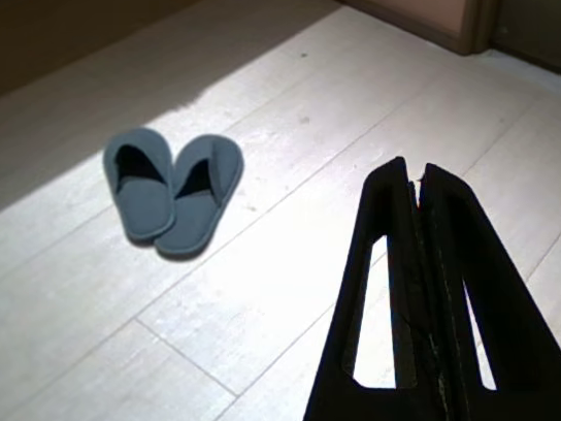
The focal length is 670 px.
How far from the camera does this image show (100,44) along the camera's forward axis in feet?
4.73

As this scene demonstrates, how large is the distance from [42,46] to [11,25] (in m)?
0.12

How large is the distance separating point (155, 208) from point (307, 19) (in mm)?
662

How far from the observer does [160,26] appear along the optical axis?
4.901ft

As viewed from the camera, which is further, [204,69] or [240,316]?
[204,69]

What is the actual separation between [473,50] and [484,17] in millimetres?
76

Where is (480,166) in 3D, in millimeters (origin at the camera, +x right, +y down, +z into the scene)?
(355, -78, 1152)

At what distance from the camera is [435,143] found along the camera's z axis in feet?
3.93

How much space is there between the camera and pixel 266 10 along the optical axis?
1.54 m

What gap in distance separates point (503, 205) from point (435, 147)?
18.0cm

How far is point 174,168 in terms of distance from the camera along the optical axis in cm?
115.4

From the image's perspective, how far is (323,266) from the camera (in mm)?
1005

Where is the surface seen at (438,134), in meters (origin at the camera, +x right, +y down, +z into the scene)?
(0.296, -0.141, 1.216)

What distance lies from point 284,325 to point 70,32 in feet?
2.91

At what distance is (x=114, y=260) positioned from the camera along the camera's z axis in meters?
1.03

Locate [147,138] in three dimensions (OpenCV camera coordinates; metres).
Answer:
(-0.227, -0.126, 1.206)

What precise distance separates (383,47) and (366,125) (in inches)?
10.75

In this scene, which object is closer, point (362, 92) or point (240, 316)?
point (240, 316)

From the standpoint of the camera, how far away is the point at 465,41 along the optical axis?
1.38 metres

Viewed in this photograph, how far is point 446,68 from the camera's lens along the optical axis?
4.479 feet
